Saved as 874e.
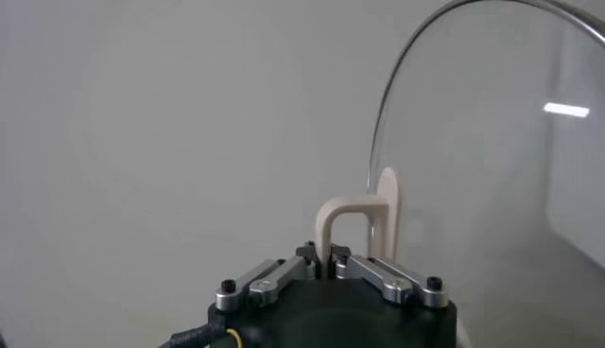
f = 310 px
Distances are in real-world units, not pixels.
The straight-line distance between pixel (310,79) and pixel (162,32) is 32.3 cm.
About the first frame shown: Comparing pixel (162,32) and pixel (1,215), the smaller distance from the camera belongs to pixel (162,32).
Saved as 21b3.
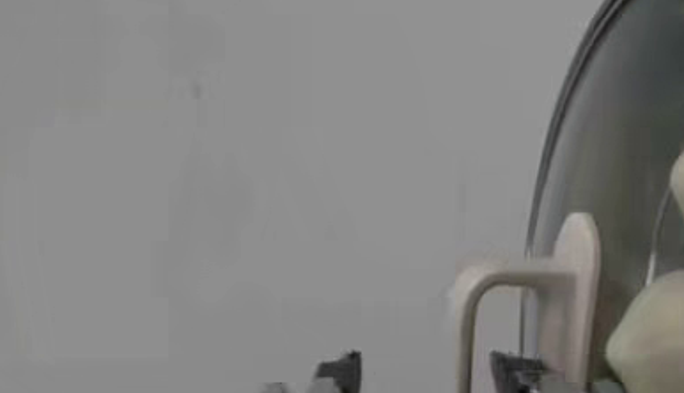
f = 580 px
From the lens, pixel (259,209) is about 49.3 cm away.
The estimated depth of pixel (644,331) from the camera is 23.6 cm.
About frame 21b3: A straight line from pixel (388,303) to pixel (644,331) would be 26.7 cm long.
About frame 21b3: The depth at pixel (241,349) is 49.5 cm.
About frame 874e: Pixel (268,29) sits 57.1 cm from the camera.
